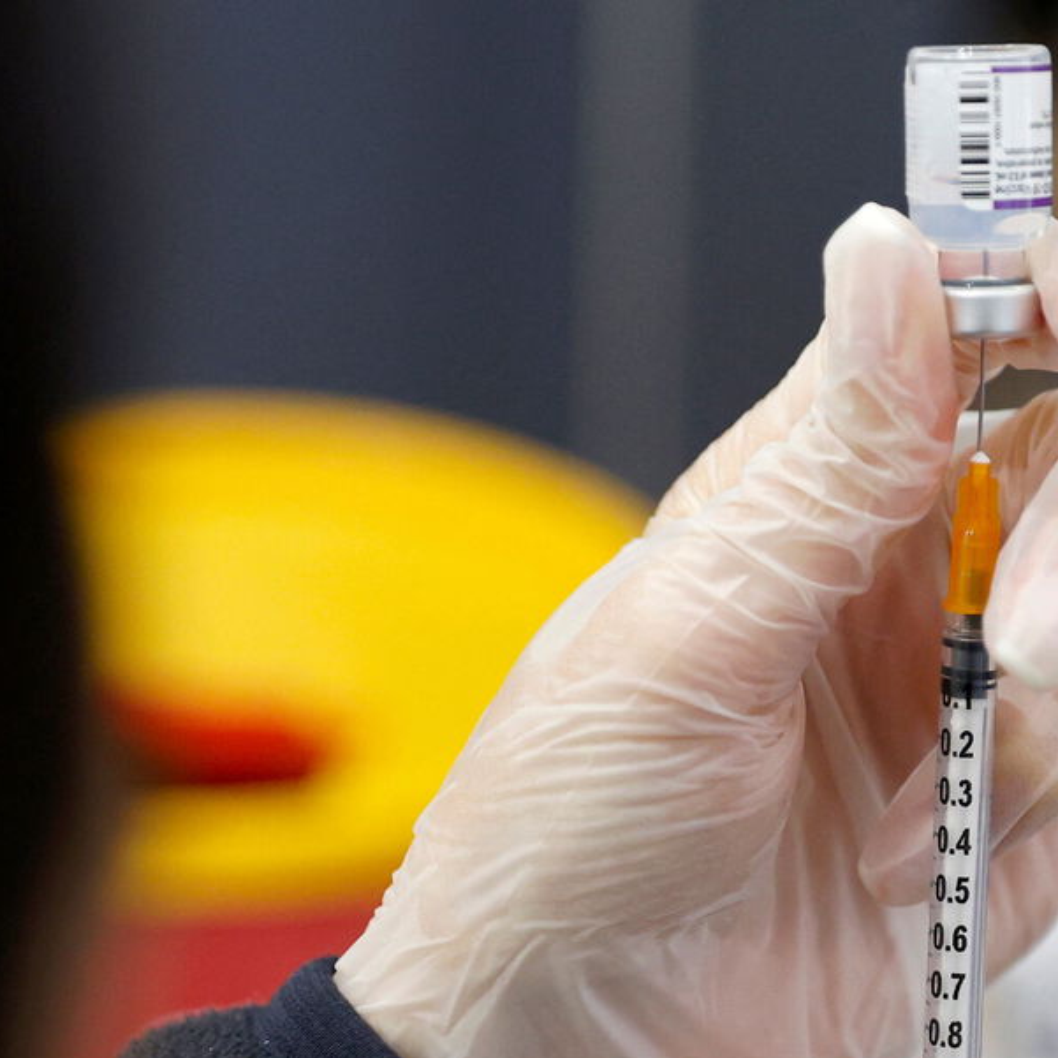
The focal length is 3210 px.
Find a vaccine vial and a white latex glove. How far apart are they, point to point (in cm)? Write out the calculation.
Vaccine vial: at (981, 173), depth ≈ 37.3 cm
White latex glove: at (784, 749), depth ≈ 40.7 cm
Offset across the image ≈ 7.1 cm
Depth offset = 40.7 − 37.3 = 3.4 cm
Straight-line distance = √(offset across the image² + depth offset²) = √(7.1² + 3.4²) = 7.9 cm
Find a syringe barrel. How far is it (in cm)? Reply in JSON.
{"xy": [958, 944], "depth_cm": 40.8}
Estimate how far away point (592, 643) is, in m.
0.399
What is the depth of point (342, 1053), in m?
0.393
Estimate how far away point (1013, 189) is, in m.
0.374
